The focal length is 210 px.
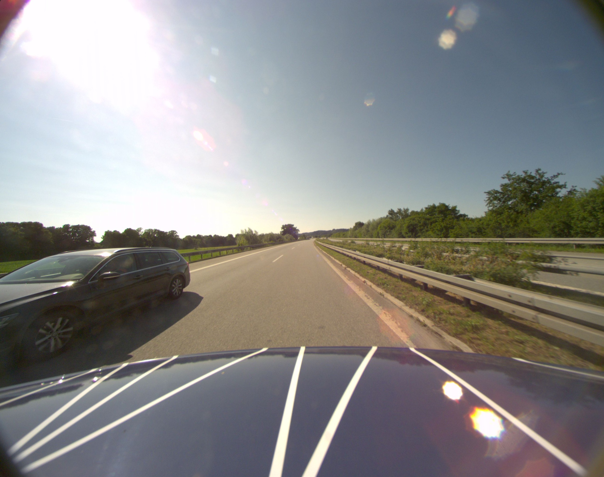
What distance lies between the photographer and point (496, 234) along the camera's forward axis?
20872 millimetres

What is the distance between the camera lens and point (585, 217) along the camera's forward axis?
45.4 ft

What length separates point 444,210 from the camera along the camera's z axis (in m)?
64.7

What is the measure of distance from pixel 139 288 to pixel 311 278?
18.6 feet

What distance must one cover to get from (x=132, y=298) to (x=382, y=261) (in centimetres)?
747

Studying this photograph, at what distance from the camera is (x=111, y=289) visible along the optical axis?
3763mm

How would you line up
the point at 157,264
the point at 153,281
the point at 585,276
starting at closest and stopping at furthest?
the point at 585,276
the point at 153,281
the point at 157,264

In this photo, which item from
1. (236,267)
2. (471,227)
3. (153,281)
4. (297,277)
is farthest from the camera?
(471,227)

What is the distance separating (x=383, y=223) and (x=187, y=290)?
52.4 metres

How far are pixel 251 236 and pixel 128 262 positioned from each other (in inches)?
2098

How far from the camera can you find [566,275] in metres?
3.51

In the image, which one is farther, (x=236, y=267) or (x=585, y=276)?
(x=236, y=267)

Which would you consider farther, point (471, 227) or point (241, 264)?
point (471, 227)

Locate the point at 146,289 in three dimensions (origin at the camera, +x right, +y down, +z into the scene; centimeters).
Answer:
(-337, 104, 457)

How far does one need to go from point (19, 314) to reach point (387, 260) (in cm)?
786

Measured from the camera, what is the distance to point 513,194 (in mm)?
32692

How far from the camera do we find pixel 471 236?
23530 millimetres

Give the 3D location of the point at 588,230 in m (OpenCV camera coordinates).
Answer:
(18.66, -0.69, 13.90)

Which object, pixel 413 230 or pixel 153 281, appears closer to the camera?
pixel 153 281

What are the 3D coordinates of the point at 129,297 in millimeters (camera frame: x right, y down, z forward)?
(-3382, 1095, 4137)

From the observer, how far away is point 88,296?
11.2 feet

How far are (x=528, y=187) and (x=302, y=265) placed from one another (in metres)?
36.1

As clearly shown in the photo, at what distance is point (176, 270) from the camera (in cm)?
582
